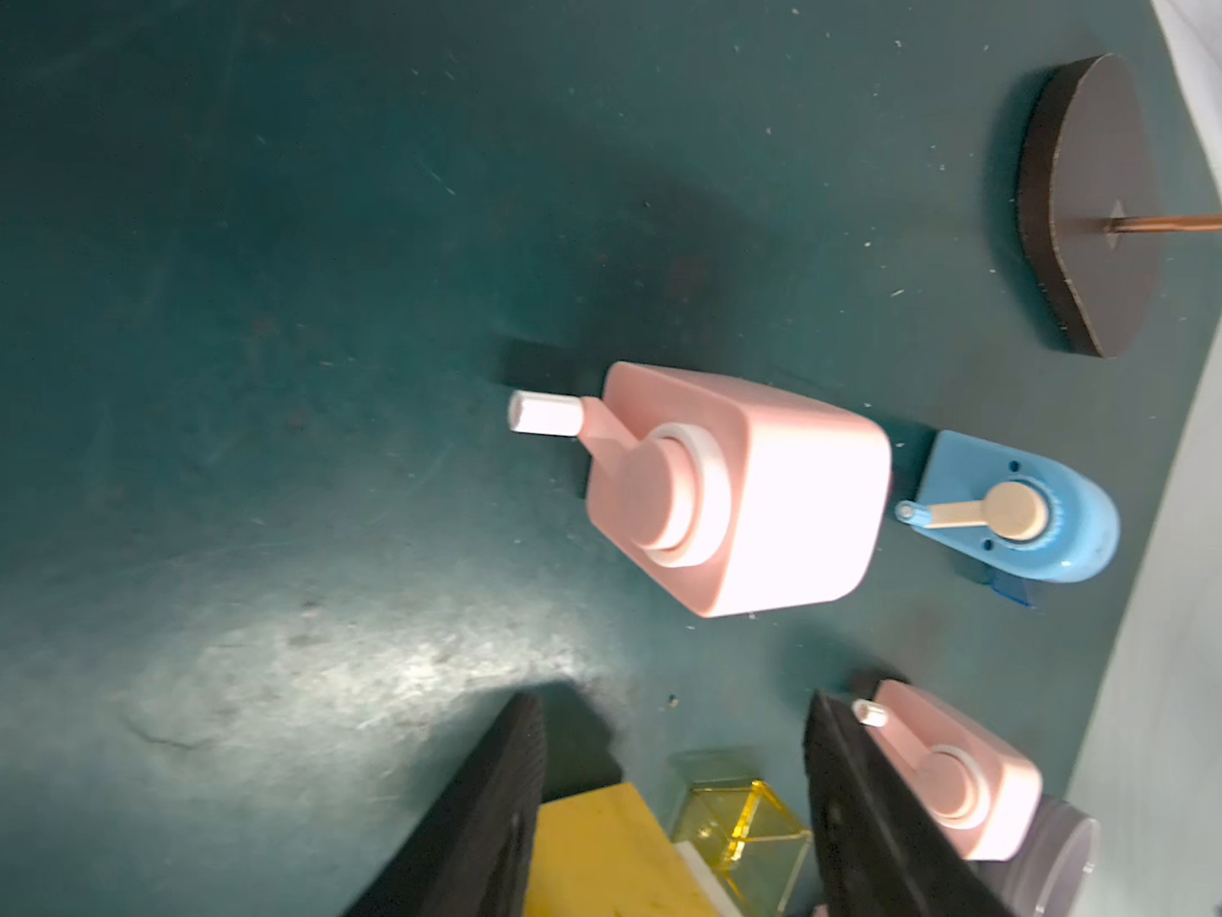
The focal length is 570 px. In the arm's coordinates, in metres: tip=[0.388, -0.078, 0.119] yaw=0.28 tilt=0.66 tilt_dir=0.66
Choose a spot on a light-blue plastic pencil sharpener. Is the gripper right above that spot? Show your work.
Light-blue plastic pencil sharpener: pixel (1002, 503)
Spot straight below the gripper: (477, 516)
Gap right in the image ≈ 0.233 m
Gap up in the image ≈ -0.035 m (as if seen from straight overhead; perspective puts the point's pixel above the landing spot)
Image right, in the arm's axes = (cos(yaw), sin(yaw)) = (cos(0.28), sin(0.28)) = (0.961, 0.276)
Image up, in the arm's axes = (-sin(yaw), cos(yaw)) = (-0.276, 0.961)
Move = gap right · image right + gap up · image up = 0.233 · (0.961, 0.276) + (-0.035) · (-0.276, 0.961) = (0.234, 0.031) m
Goal = tip + move = (0.388, -0.078) + (0.234, 0.031) = (0.622, -0.047) m
Length of the move = √(0.234² + 0.031²) = 0.236 m
Lined up (within 0.02 m)? 0.236 ≥ 0.02, so no
